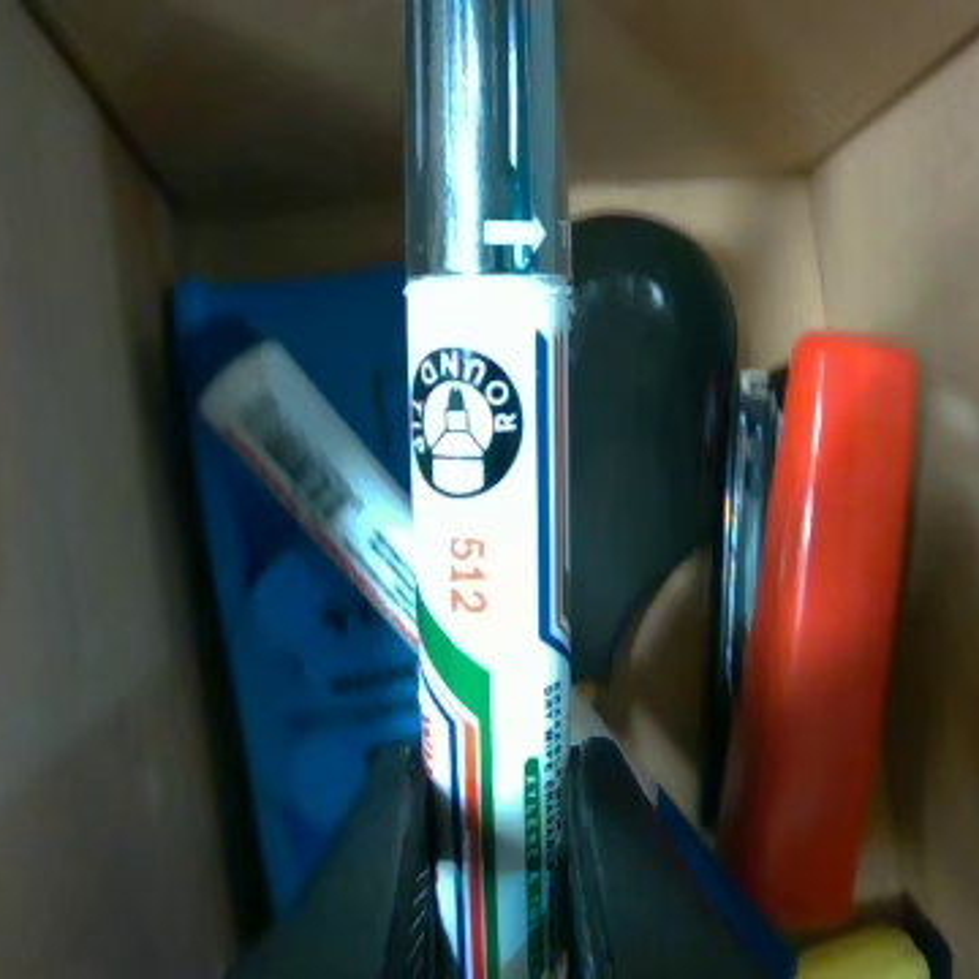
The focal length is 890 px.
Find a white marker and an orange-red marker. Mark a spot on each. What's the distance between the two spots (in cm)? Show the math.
White marker: at (482, 569), depth ≈ 7.5 cm
Orange-red marker: at (822, 599), depth ≈ 14.7 cm
Difference across the image ≈ 5.5 cm
Depth difference = 14.7 - 7.5 = 7.2 cm
Distance = √(difference across the image² + depth difference²) = √(5.5² + 7.2²) = 9.1 cm
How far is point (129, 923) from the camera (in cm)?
10.5
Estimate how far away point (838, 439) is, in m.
0.144
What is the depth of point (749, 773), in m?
0.155
